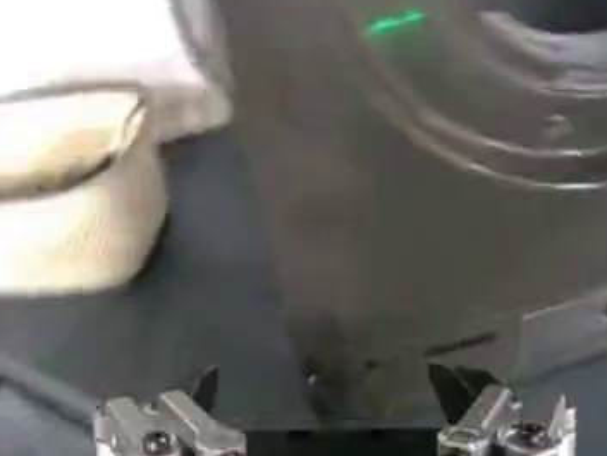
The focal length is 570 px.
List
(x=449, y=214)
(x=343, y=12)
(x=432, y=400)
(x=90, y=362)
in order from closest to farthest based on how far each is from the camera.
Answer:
(x=343, y=12)
(x=449, y=214)
(x=432, y=400)
(x=90, y=362)

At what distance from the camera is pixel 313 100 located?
0.414m

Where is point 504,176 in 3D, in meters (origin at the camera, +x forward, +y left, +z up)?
(0.489, -0.173, 0.044)

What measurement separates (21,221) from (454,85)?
2.365 ft

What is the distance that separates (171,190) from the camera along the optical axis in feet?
3.789

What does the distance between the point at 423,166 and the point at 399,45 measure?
10.3cm

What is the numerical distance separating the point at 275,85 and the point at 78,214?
604mm

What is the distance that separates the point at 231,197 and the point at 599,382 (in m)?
0.699

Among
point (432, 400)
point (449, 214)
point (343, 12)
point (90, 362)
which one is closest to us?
point (343, 12)

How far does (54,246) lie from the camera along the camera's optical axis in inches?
36.21

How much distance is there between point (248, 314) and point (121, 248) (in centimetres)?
26.1

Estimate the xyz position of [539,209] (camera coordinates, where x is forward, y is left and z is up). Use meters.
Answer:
(0.517, -0.215, 0.017)

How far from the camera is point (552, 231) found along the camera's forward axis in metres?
0.538

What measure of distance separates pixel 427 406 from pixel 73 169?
29.71 inches

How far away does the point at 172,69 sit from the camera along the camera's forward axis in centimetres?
117.4

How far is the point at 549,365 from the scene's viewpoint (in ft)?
2.207

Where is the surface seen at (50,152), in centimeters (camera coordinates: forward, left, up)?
(104.9, 46.5, 13.9)

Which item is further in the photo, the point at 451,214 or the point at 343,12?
the point at 451,214

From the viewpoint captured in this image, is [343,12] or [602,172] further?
[602,172]

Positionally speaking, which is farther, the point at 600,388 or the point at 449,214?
the point at 600,388

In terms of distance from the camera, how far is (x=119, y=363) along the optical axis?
82.4 centimetres

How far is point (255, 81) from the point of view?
1.304 ft

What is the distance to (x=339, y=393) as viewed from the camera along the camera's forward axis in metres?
0.628
